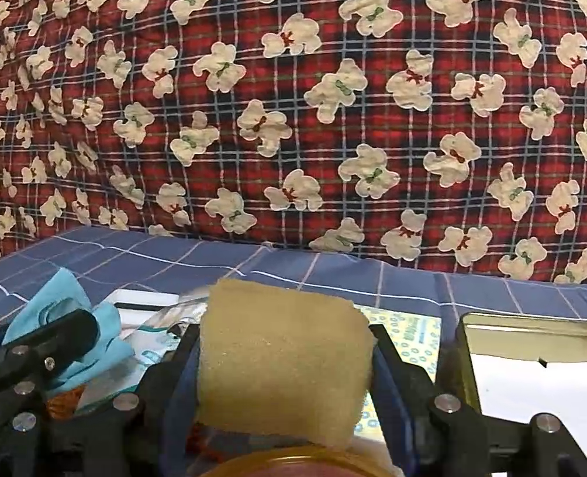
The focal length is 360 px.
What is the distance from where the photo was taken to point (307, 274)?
44.6 centimetres

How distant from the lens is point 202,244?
0.520 metres

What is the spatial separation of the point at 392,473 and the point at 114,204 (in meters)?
0.602

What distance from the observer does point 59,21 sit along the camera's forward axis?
18.26 inches

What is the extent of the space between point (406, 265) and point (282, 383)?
1.397ft

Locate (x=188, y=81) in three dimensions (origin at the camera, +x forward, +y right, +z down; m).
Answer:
(0.444, -0.143, -0.215)

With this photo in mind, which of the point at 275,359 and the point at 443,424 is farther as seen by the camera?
the point at 275,359

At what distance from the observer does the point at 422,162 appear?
1.404 ft

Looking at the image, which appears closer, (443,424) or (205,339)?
(443,424)

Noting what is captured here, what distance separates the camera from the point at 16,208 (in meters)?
0.641

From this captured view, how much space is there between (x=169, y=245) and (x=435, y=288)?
14.76 inches

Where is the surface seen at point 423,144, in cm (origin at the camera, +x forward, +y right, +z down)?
(41.9, 16.3, -11.8)

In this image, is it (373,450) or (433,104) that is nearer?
(373,450)

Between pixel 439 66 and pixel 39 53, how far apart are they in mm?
683

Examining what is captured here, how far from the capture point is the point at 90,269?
42.2 centimetres

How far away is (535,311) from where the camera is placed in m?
0.357

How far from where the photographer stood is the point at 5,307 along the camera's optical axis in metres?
0.300
